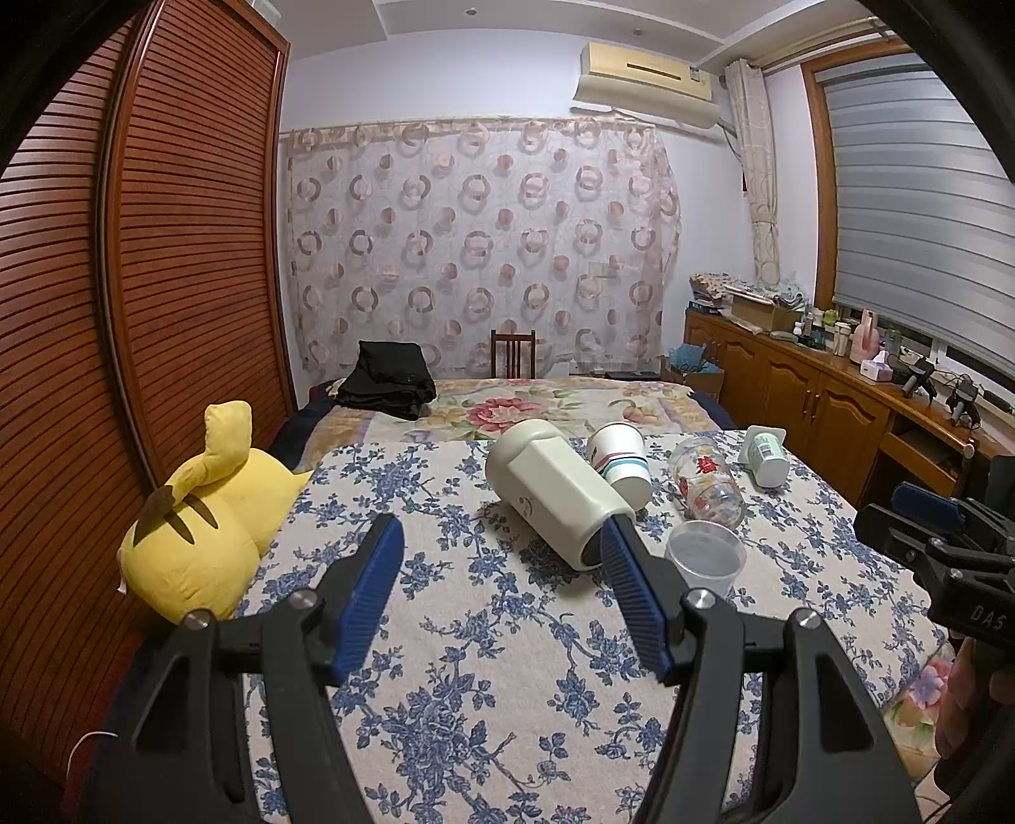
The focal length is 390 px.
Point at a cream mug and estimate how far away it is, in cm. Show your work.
Pixel: (557, 494)
Edges: (527, 523), (588, 461)
Apparent size = sqrt((588 - 527)^2 + (523 - 461)^2) = 87 px
Real size: about 7.4 cm
Distance = focal length * real size / apparent size = 390 * 7.4 / 87 = 33.2 cm
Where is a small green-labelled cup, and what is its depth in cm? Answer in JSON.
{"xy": [767, 455], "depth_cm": 39.7}
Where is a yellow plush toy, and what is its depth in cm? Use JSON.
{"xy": [203, 525], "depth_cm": 45.9}
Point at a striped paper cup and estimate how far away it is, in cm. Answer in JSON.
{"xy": [622, 466], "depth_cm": 37.0}
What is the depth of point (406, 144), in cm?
167.4
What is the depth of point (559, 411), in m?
1.297
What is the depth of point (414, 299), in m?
2.036
